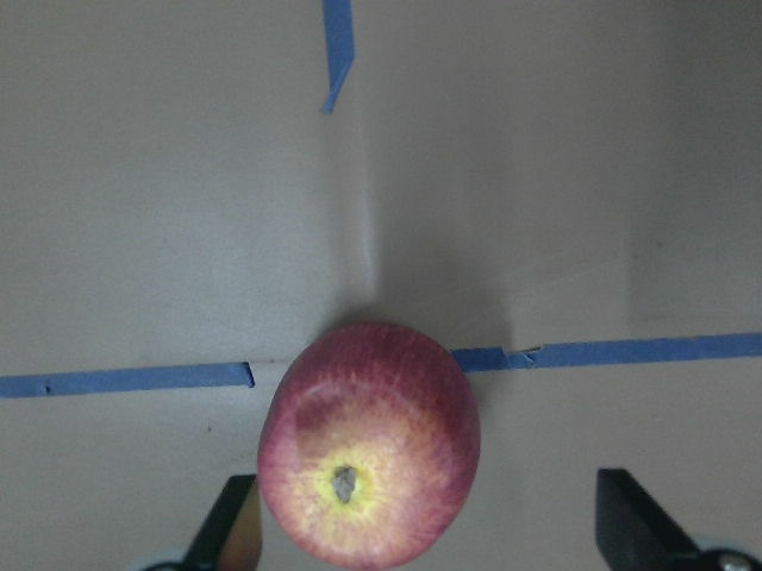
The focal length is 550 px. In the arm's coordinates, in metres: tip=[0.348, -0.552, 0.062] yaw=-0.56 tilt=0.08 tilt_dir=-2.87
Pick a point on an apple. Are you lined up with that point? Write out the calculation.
Apple: pixel (369, 458)
Spot straight below the gripper: (424, 482)
Gap right in the picture ~ -0.016 m
Gap up in the picture ~ 0.007 m
Picture right, in the arm's axes = (cos(yaw), sin(yaw)) = (cos(-0.56), sin(-0.56)) = (0.847, -0.531)
Picture up, in the arm's axes = (-sin(yaw), cos(yaw)) = (0.531, 0.847)
Move = gap right * picture right + gap up * picture up = -0.016 * (0.847, -0.531) + 0.007 * (0.531, 0.847) = (-0.010, 0.014) m
Target = tip + move = (0.348, -0.552) + (-0.010, 0.014) = (0.338, -0.538) m
Distance to move = sqrt((-0.010)**2 + 0.014**2) = 0.017 m
Lined up (within 0.02 m)? 0.017 < 0.02, so yes
